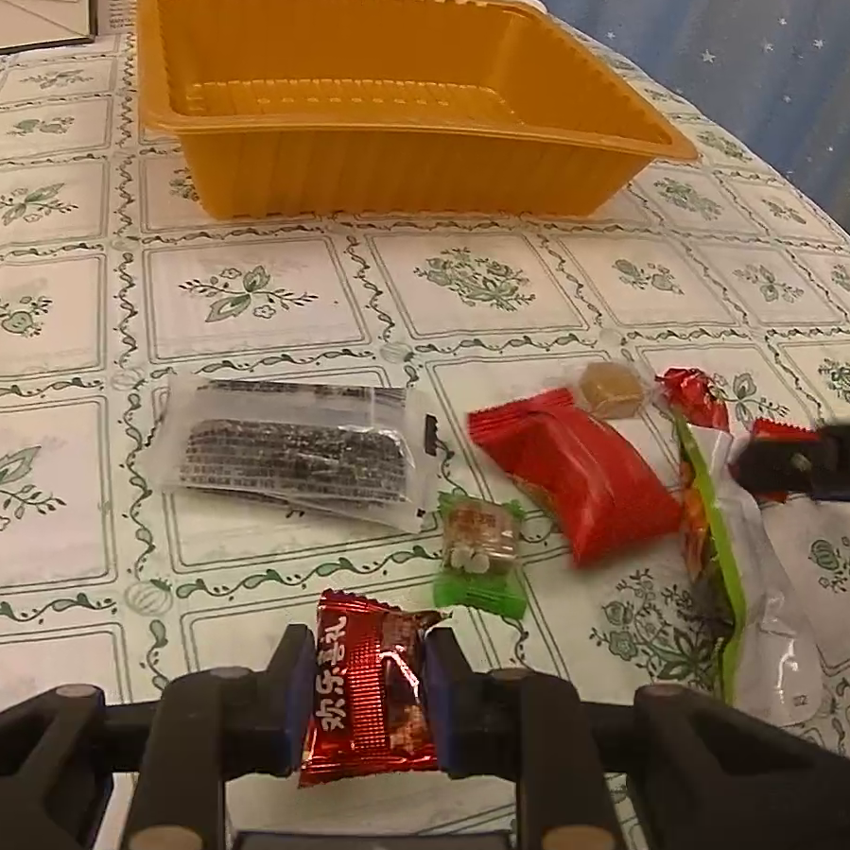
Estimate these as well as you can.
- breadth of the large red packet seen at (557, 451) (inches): 1.3
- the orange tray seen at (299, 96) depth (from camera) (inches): 15.4
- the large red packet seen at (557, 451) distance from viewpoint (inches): 8.2
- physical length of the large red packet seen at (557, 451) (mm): 60
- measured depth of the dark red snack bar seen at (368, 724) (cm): 13.7
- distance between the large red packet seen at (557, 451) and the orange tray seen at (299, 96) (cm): 30.7
